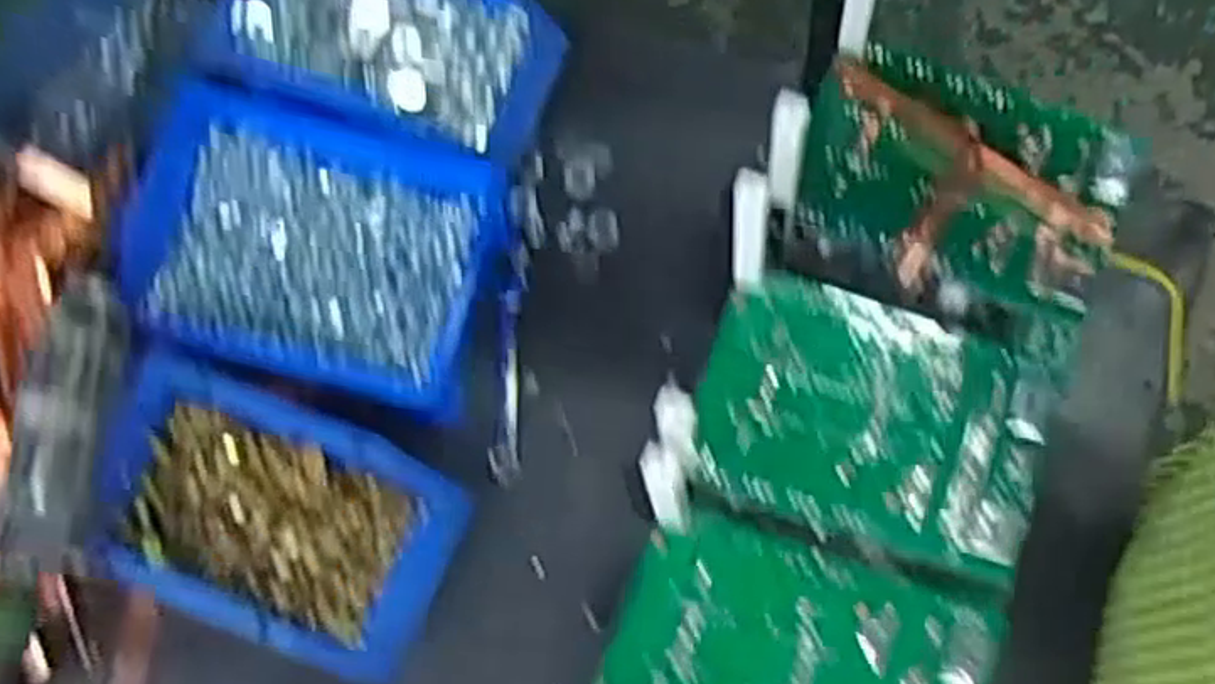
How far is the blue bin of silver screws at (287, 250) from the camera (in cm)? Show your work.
Opposite edges: (129, 199), (481, 296)
Physical size: about 21.0 cm
Size in the image = sqrt((481 - 129)^2 + (296 - 199)^2) = 365 px
Focal length: about 1090 px
Depth = focal length * physical size / size in the image = 1090 * 21.0 / 365 = 62.7 cm
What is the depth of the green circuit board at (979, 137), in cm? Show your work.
Opposite edges: (807, 134), (1110, 236)
Physical size: about 15.9 cm
Size in the image = sqrt((1110 - 807)^2 + (236 - 134)^2) = 320 px
Depth = focal length * physical size / size in the image = 1090 * 15.9 / 320 = 54.2 cm
